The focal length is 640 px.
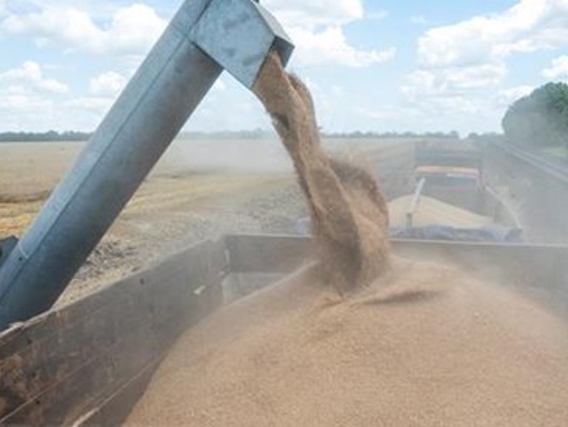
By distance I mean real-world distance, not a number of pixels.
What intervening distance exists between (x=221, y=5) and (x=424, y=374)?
2.66 meters

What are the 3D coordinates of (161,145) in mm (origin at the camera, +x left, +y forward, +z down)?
(819, 4390, -455)

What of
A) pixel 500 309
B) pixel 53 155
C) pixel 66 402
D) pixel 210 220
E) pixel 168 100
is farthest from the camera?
pixel 53 155

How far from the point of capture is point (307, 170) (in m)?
4.66

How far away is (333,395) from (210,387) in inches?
32.6

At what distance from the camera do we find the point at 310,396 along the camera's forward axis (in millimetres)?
3893

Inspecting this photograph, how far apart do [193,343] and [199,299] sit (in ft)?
2.05

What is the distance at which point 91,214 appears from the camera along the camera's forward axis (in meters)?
4.32

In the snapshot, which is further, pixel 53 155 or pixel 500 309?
pixel 53 155

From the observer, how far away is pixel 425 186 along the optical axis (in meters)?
12.2

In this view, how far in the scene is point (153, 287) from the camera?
4720mm

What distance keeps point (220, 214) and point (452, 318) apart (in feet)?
46.9

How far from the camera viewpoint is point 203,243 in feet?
18.8

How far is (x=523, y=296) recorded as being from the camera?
5576 mm

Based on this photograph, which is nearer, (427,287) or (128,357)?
(128,357)

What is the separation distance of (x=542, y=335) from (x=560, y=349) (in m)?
0.21

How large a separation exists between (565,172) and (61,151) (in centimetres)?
6176

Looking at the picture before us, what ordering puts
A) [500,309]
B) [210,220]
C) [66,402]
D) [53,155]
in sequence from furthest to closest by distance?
[53,155] > [210,220] > [500,309] > [66,402]

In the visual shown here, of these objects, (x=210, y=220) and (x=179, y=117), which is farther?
(x=210, y=220)

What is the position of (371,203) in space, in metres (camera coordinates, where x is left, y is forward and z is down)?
(-0.81, 5.92, -0.09)

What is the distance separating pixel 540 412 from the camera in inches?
150

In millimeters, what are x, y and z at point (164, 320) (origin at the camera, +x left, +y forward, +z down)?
(882, 4845, 790)

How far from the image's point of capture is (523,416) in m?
3.75
